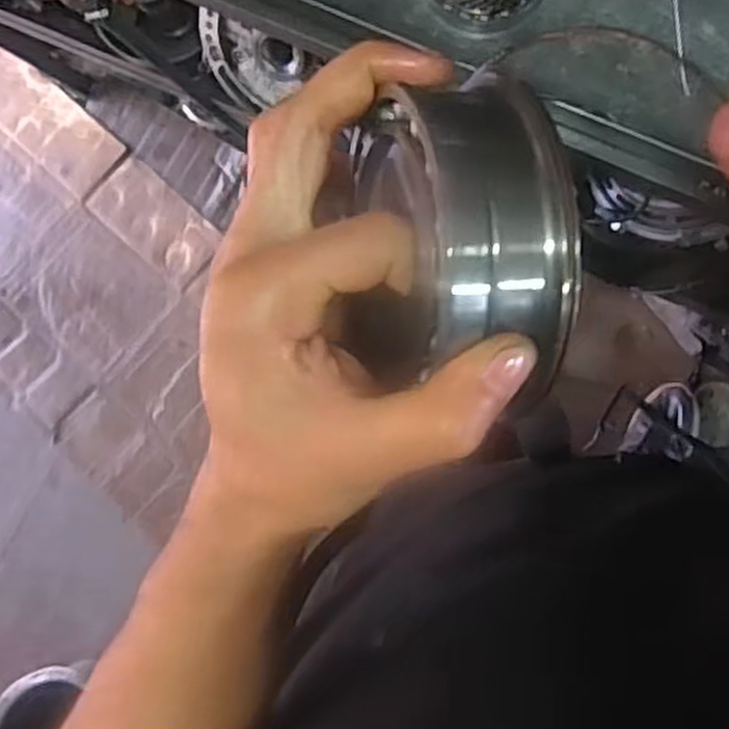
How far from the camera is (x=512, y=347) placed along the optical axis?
0.715ft

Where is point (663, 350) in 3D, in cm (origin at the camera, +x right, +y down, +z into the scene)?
(48.4, -2.3, 126.4)

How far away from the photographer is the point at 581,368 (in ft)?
4.223

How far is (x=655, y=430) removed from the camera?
1.204 m

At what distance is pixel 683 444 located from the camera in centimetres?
117.3

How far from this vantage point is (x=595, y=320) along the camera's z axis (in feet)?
4.223

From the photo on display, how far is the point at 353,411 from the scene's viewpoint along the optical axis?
234 millimetres

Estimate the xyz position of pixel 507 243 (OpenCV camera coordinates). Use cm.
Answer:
(3.9, -3.3, 21.6)

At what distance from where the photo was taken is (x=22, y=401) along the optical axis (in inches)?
58.55

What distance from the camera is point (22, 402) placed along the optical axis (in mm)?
1487

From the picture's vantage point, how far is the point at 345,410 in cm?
23.6

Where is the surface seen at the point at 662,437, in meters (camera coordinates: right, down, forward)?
(0.454, 0.110, 1.198)
